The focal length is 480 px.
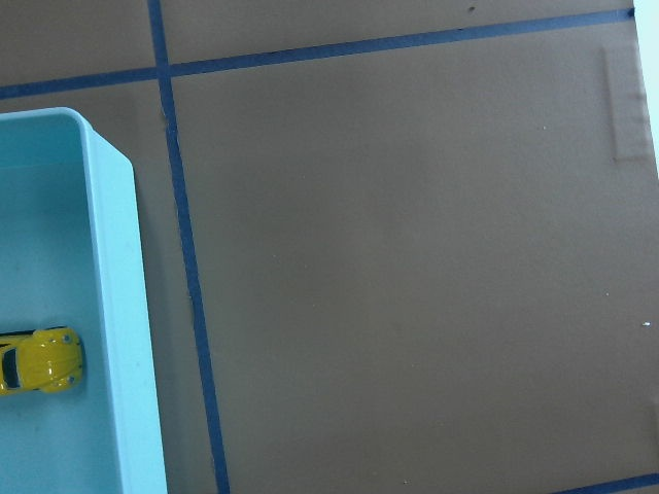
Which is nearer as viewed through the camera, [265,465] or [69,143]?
[69,143]

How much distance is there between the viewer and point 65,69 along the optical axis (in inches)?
15.13

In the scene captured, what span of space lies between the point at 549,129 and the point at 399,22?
0.156 metres

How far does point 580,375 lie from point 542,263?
0.100 m

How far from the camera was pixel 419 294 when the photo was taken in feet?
1.307

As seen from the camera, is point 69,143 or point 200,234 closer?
point 69,143

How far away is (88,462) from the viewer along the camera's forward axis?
0.380 m

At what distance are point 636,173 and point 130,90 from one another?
43.1 cm

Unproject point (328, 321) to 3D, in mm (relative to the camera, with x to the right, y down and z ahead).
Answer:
(-2, 63, 394)

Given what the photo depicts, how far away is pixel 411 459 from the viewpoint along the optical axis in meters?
0.396

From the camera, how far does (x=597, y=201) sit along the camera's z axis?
40.6 cm

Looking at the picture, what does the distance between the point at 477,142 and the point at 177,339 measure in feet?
0.976

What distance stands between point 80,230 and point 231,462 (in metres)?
0.225

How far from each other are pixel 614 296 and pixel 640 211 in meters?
0.077

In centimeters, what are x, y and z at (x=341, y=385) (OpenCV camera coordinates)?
(0.9, 11.6, 39.4)

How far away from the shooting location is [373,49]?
1.303ft

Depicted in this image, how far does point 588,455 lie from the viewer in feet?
1.322

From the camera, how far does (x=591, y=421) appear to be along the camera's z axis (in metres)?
0.404

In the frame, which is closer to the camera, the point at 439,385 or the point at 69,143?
the point at 69,143

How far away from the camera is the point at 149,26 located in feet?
1.273

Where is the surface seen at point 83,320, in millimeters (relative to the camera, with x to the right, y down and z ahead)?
(-199, 60, 383)
